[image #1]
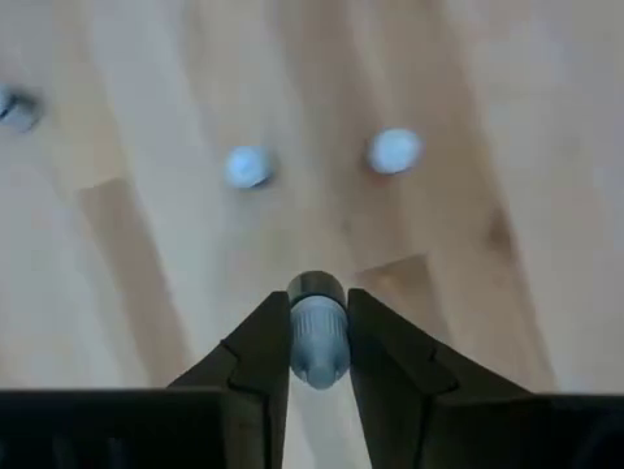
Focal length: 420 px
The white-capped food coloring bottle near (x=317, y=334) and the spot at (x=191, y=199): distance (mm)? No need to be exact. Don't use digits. One hundred forty millimetres
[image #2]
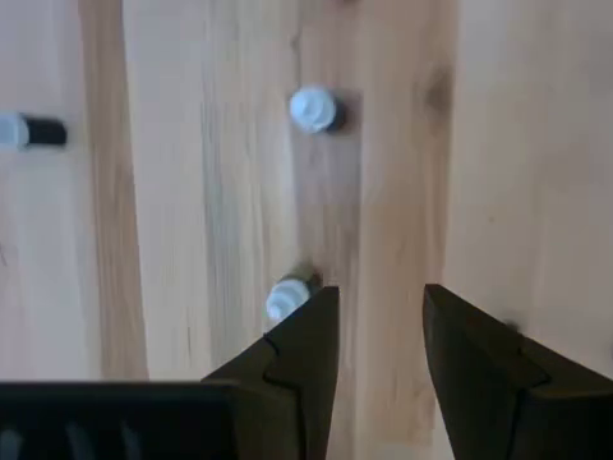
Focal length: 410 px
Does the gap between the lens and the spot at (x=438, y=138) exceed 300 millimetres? No
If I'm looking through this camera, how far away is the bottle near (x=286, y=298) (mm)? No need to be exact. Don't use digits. One hundred ninety millimetres
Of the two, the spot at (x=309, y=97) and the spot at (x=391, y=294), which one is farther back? The spot at (x=391, y=294)
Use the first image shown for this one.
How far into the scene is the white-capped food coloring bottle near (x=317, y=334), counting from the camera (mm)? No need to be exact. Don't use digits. Ninety-two millimetres
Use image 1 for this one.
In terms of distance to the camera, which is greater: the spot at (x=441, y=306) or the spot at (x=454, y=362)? The spot at (x=441, y=306)
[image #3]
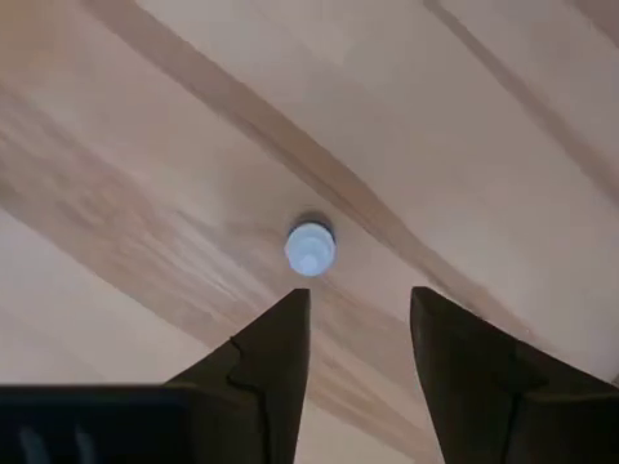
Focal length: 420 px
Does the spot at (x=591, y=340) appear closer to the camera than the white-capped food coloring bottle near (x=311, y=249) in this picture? No
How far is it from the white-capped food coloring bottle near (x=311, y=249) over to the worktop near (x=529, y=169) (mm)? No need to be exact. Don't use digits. One hundred two millimetres
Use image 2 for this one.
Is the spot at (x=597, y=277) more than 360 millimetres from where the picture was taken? No
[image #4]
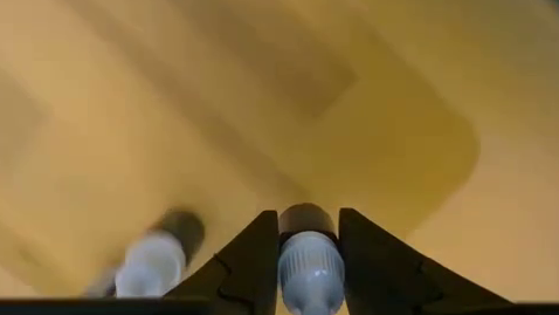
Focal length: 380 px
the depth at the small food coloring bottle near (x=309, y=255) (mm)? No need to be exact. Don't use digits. Eighty-six millimetres
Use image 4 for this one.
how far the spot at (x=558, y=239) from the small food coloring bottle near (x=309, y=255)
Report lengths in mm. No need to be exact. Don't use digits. One hundred twelve millimetres
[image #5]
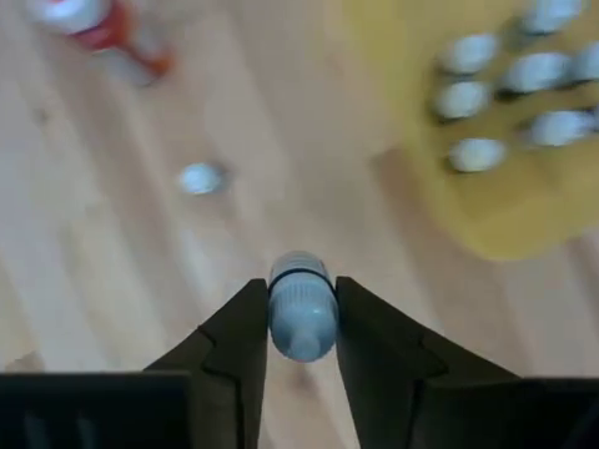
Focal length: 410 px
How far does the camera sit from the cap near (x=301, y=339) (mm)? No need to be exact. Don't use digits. Ninety-one millimetres
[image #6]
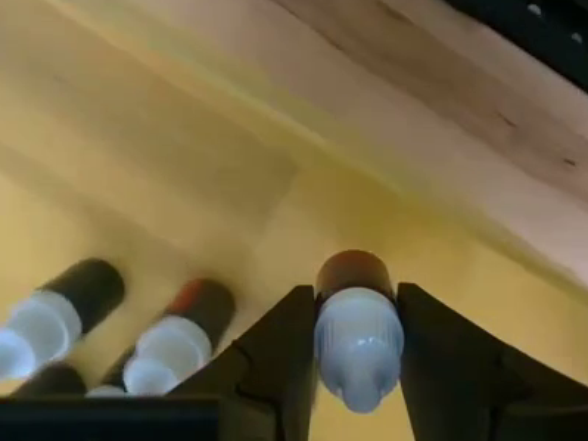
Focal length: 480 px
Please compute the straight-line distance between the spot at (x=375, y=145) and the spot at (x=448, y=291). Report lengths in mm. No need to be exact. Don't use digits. Forty-eight millimetres
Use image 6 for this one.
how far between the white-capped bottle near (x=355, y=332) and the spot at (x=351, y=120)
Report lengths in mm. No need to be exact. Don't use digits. Sixty-four millimetres
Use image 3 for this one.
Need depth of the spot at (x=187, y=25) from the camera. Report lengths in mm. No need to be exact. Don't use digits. One hundred sixty-six millimetres
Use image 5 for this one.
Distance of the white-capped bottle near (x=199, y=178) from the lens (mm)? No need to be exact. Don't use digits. Two hundred twenty-four millimetres
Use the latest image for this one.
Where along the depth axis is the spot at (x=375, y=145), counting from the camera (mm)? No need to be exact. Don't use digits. One hundred twenty-eight millimetres
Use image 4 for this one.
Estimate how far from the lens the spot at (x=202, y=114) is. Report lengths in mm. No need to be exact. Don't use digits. One hundred thirty-seven millimetres
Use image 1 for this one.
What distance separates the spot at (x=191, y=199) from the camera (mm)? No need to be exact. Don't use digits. Two hundred ten millimetres
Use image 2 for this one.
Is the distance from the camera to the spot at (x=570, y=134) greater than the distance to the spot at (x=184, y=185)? No
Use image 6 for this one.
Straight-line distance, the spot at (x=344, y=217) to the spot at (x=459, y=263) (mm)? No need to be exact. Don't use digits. Thirty-five millimetres
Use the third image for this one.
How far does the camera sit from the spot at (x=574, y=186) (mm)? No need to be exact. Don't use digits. One hundred seventy-six millimetres
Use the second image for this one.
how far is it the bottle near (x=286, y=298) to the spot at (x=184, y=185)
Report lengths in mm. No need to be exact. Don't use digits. Ninety-one millimetres
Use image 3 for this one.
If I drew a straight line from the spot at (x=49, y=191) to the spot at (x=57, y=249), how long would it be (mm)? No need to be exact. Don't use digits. Twenty-six millimetres
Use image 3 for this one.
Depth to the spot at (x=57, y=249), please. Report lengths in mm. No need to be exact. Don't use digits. One hundred eighty-seven millimetres
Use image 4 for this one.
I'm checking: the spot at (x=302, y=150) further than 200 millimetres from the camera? No
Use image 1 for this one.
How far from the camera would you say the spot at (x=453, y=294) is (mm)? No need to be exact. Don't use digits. Two hundred seventeen millimetres
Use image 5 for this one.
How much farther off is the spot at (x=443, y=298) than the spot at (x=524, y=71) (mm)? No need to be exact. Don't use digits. Forty-eight millimetres
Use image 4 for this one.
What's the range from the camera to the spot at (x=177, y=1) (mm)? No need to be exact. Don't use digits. One hundred twenty-nine millimetres
